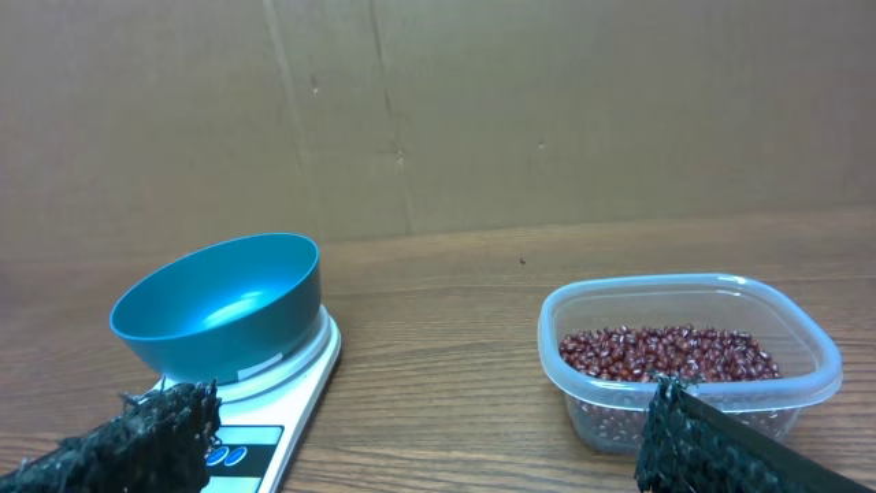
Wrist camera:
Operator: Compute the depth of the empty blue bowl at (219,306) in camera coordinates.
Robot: About 439 millimetres.
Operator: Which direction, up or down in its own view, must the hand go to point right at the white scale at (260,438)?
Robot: Down.
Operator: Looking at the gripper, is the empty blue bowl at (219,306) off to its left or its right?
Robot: Left.
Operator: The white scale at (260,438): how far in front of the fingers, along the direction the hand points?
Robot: About 156 millimetres.
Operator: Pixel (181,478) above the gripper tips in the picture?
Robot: No.
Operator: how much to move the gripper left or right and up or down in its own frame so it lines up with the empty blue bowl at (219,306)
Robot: Left: 215 millimetres, down: 166 millimetres.
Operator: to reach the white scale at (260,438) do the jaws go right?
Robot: No.
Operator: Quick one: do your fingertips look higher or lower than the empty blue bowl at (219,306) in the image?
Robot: Lower.
